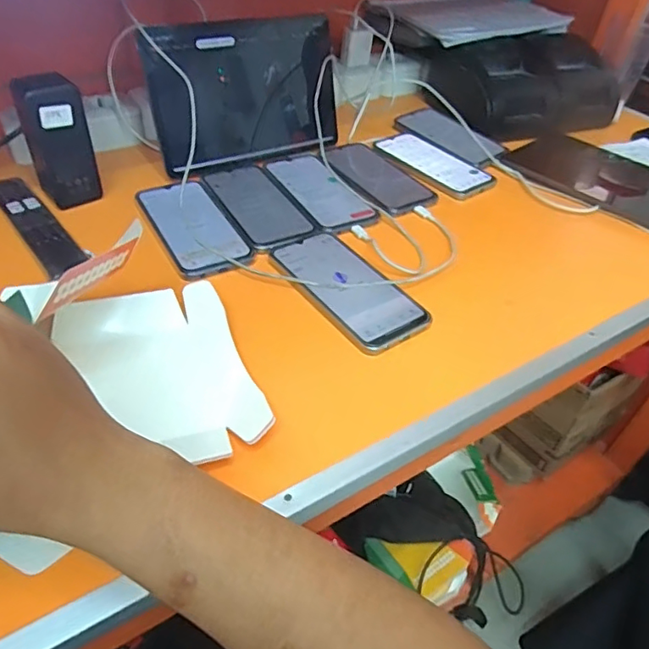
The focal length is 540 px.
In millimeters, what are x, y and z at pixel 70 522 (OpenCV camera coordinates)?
(-102, 79, 217)

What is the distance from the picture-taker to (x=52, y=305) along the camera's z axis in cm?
33.7

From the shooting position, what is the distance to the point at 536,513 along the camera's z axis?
107.7 centimetres

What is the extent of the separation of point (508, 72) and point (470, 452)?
2.297ft

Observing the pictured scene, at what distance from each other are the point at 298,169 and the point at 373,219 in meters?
0.143

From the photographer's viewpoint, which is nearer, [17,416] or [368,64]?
[17,416]

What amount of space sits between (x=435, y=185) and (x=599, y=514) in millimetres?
966

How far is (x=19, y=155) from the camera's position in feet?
2.260

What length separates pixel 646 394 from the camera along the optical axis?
1.069 m

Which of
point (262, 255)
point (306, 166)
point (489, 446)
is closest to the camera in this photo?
point (262, 255)

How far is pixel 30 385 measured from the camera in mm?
216

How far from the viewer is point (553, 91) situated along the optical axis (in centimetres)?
81.9

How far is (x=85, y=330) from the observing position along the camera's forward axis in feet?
1.395

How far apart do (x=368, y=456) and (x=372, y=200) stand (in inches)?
14.30

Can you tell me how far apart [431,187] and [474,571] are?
25.30 inches

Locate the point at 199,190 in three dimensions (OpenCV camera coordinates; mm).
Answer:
(-146, -157, 633)

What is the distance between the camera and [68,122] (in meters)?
0.560

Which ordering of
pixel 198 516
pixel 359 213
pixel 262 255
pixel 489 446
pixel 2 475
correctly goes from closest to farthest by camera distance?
pixel 2 475
pixel 198 516
pixel 262 255
pixel 359 213
pixel 489 446

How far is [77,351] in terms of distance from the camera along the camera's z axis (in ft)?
1.366

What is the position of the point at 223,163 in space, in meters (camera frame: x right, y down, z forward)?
(-0.131, -0.209, 0.703)

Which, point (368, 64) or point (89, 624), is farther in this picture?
point (368, 64)

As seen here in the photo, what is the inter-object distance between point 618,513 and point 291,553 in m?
1.262

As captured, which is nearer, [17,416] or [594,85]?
[17,416]
